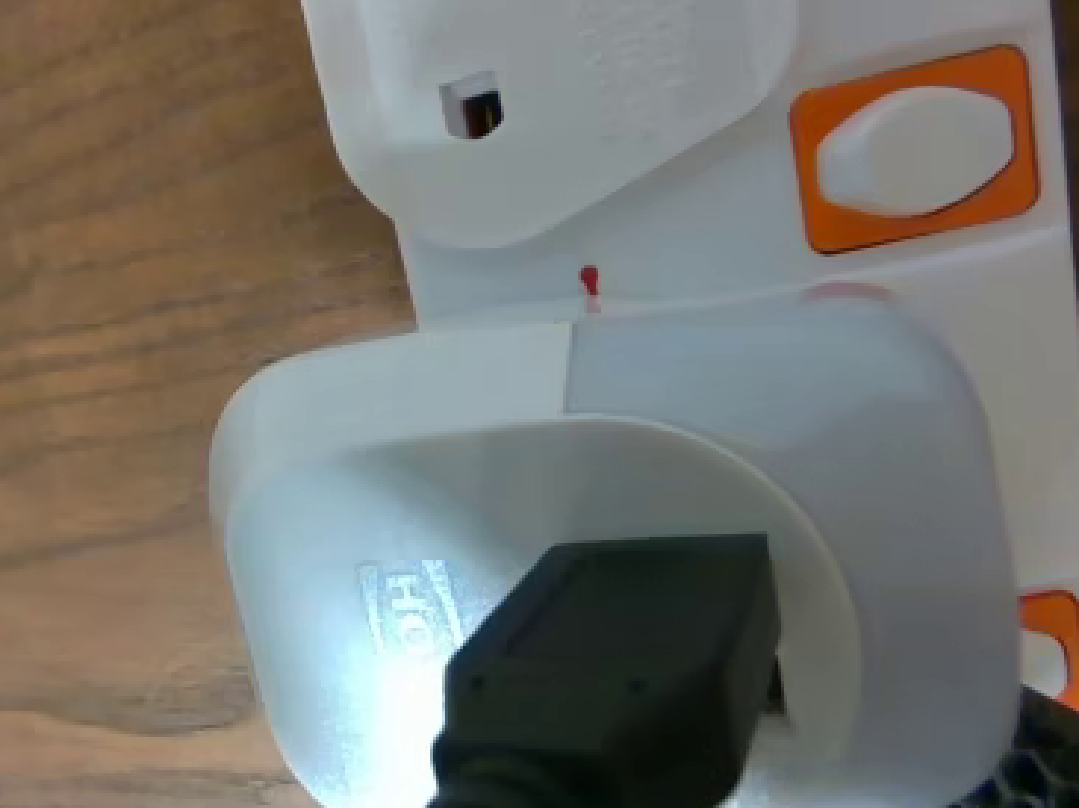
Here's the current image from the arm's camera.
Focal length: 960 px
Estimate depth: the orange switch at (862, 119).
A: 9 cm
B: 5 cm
A
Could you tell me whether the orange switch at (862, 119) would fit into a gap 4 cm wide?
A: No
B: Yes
B
